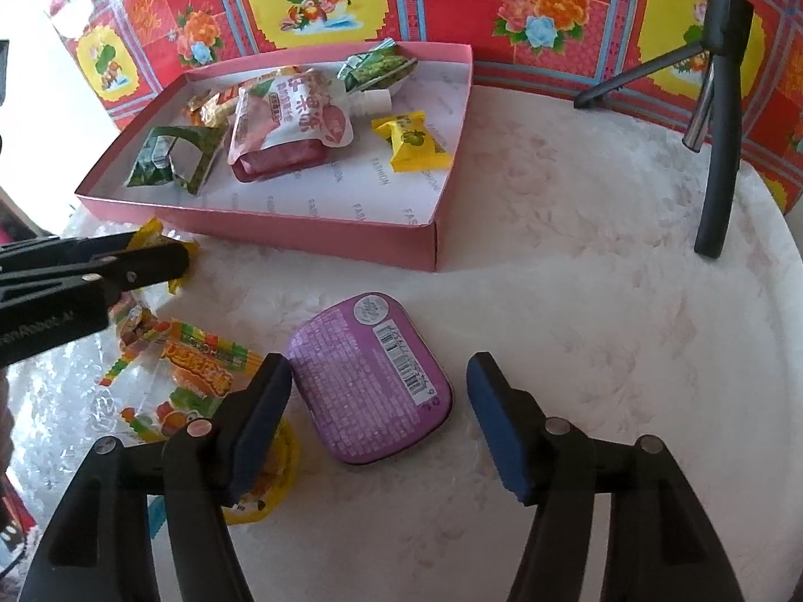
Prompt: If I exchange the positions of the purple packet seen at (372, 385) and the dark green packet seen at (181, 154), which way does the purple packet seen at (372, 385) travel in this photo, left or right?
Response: Left.

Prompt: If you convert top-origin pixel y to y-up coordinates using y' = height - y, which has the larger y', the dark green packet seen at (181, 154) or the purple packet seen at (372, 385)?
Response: The dark green packet.

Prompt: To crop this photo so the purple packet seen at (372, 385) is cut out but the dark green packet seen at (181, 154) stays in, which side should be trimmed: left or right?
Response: Right.

